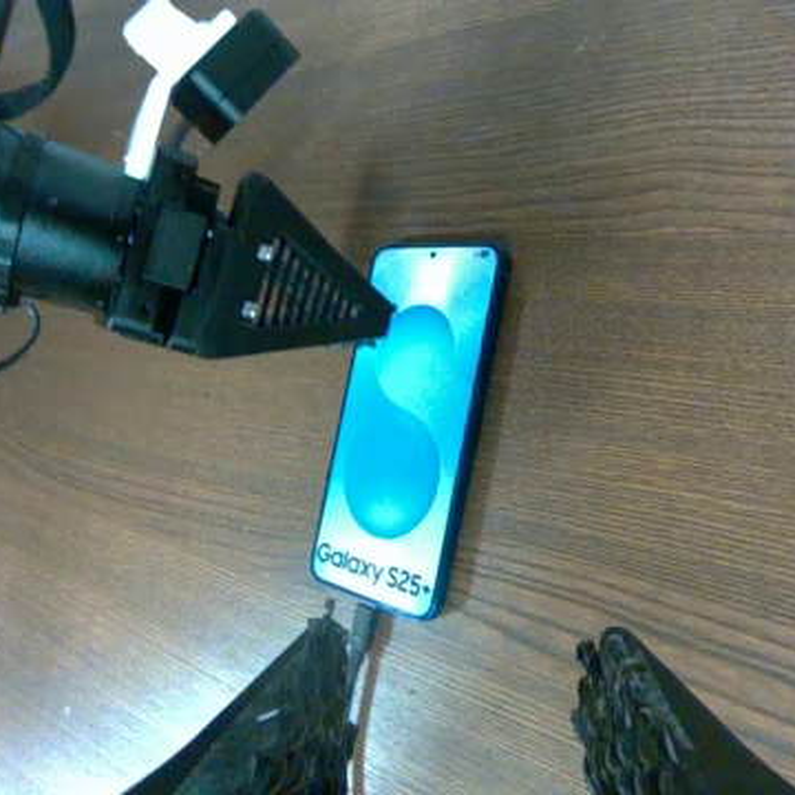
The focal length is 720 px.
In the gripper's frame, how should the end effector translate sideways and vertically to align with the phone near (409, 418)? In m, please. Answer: left: 0.030 and down: 0.067
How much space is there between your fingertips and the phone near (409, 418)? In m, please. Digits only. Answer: 0.218
